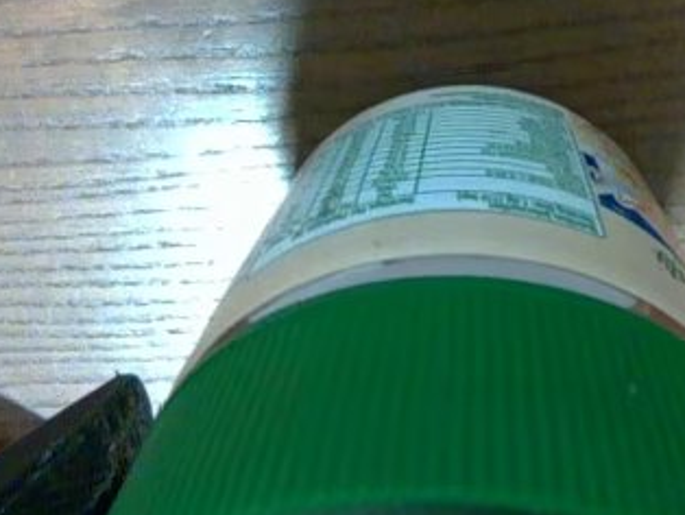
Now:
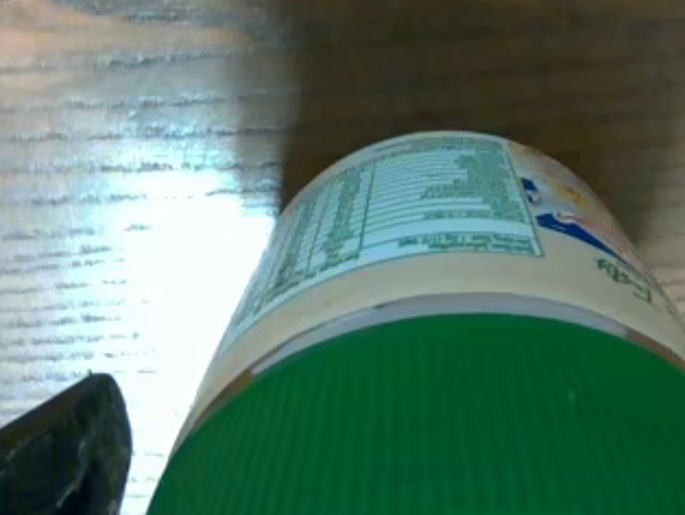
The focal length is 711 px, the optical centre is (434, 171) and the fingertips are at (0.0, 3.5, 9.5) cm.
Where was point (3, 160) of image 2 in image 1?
[80, 82]
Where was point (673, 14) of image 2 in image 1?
out of view
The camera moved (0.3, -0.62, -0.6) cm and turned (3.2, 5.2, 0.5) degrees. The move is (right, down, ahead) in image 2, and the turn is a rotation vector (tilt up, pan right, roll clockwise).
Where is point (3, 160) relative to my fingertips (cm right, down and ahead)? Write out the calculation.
Same point in image 1: (80, 82)
Lens distortion: small
Corrected for the turn = (80, 82) rotated by (-3.2, -5.2, -0.5) degrees = (-3, 122)
Parallax in y = 122 - 160 = -38 px
Pixels from centre = 122 - 171 = -49 px
Depth = (focal length * move down - pixels from centre * move ahead) / parallax = (711 * (-0.62) - (-49) * (-0.6)) / (-38) = (-440.82 - 29.4) / (-38) = -470.22 / (-38) = 12.4 cm
Right of the camera = (x - centre x) * depth / focal length = (3 - 434) * 12.4 / 711 = -7.5 cm
Down from the camera = (y - centre y) * depth / focal length = (160 - 171) * 12.4 / 711 = -0.2 cm
Offset = (right, down, depth) - fingertips = (-7.5, -0.2, 12.4) - (0.0, 3.5, 9.5) = (-7.5, -3.7, 2.9) cm
Between the fingers? no
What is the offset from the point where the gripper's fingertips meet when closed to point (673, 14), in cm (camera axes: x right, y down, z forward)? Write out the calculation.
Same point in image 1: out of view, so can't triangulate
Depth ~ 11.7 cm
Right of the camera = (x - centre x) * depth / focal length = (673 - 434) * 11.7 / 711 = 3.9 cm
Down from the camera = (y - centre y) * depth / focal length = (14 - 171) * 11.7 / 711 = -2.6 cm
Offset = (right, down, depth) - fingertips = (3.9, -2.6, 11.7) - (0.0, 3.5, 9.5) = (3.9, -6.1, 2.2) cm
Between the fingers? no
